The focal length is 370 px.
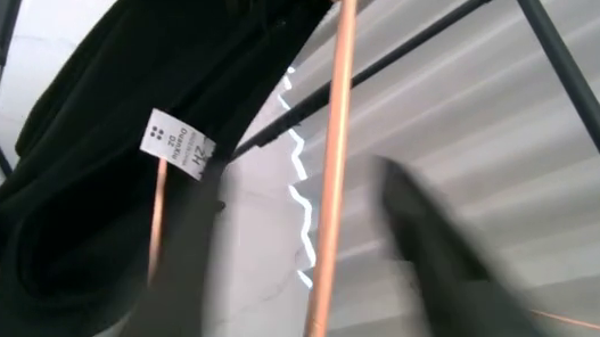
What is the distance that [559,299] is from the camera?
95.8cm

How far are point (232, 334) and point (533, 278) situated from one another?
0.90 metres

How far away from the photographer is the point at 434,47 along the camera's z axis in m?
1.43

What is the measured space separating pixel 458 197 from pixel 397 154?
28.4cm

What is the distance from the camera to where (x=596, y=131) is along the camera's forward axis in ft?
1.81

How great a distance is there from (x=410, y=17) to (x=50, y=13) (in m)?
1.34

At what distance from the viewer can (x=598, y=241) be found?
3.082ft

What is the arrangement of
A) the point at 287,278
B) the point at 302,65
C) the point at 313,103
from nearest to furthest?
the point at 313,103 < the point at 287,278 < the point at 302,65

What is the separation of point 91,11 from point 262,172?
899 mm

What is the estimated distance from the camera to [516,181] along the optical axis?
3.653ft

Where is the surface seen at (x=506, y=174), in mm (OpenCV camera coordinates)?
(612, 20, 1139)

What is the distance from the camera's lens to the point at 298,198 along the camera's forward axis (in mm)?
1711

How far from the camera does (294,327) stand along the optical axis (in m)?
1.39

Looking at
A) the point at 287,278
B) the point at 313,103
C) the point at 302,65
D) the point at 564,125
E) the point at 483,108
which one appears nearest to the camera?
the point at 313,103

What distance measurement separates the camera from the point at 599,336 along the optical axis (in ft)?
2.92

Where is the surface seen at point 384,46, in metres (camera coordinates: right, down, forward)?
(0.351, -0.513, 1.591)

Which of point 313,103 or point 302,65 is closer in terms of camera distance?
point 313,103

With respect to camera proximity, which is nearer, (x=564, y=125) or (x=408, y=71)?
(x=564, y=125)

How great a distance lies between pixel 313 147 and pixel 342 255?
1.764 feet

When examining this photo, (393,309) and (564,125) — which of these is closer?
(564,125)

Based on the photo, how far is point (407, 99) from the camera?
1459 mm

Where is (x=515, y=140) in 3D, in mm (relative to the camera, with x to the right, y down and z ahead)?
(642, -83, 1149)

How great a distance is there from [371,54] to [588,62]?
2.500 feet
